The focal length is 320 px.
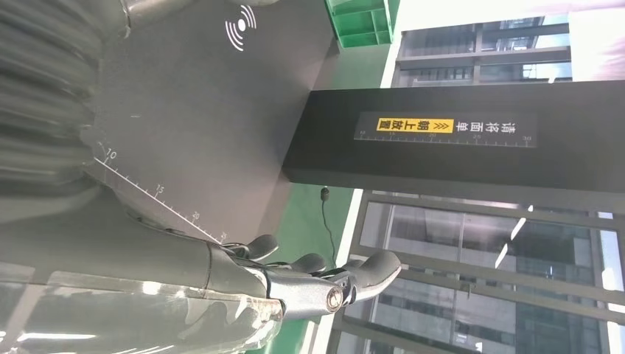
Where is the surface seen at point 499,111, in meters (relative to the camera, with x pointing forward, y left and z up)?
(0.300, -0.179, 0.066)

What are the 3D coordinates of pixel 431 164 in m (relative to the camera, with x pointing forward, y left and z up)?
(0.299, -0.113, 0.016)

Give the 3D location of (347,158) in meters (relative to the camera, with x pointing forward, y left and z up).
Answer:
(0.336, -0.038, 0.024)

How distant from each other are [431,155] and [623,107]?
0.154 m

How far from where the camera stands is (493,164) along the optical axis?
0.911 feet

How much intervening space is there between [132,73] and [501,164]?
0.292 meters

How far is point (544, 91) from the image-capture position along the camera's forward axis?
0.963 ft

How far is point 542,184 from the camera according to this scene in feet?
0.838

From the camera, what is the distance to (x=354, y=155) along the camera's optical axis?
33.5 centimetres

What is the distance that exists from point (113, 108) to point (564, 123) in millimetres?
347

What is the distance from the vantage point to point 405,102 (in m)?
0.345

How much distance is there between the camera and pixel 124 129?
0.192 metres

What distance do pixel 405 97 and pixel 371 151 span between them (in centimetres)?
7.6

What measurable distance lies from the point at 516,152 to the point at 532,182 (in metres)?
0.031

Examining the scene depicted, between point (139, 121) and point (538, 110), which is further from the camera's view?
point (538, 110)

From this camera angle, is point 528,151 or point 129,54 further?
point 528,151

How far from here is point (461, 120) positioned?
1.017 ft

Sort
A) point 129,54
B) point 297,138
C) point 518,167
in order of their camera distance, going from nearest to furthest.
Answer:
point 129,54 < point 518,167 < point 297,138

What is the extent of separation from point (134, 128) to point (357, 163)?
0.206m

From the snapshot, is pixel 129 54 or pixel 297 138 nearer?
pixel 129 54

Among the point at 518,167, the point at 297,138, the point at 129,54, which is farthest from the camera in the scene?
the point at 297,138

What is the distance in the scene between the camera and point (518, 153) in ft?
0.901

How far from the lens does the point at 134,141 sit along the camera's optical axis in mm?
199
